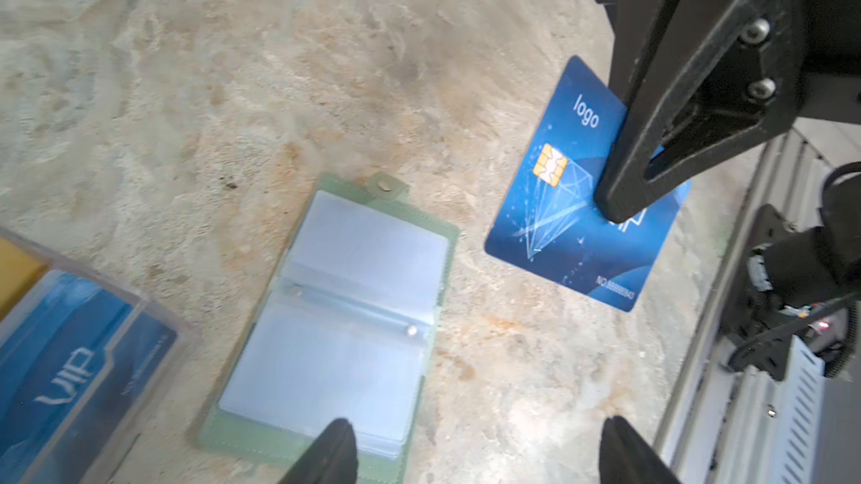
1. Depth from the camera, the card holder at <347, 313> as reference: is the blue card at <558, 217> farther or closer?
closer
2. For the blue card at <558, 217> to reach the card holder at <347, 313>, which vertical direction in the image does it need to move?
down
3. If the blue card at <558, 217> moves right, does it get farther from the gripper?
yes
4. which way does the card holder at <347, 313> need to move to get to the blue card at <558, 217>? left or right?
right
